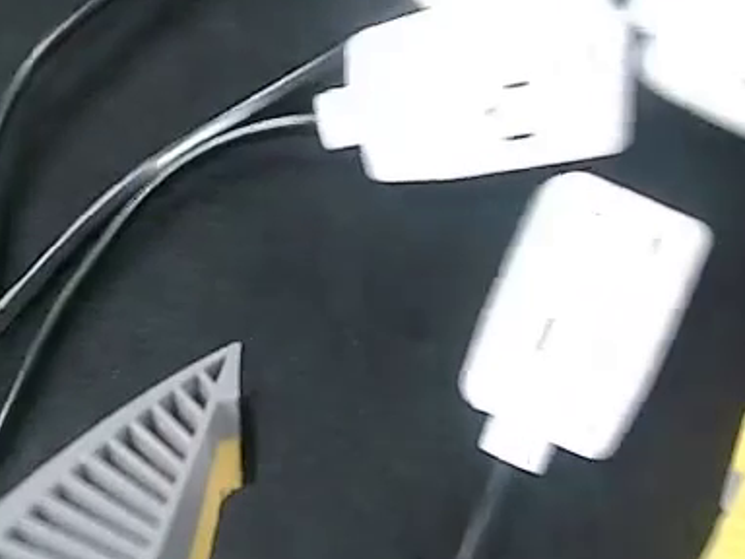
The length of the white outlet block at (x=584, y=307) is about 6 cm.
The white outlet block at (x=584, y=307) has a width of 4 cm.
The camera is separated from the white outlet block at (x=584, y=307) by 18 cm.
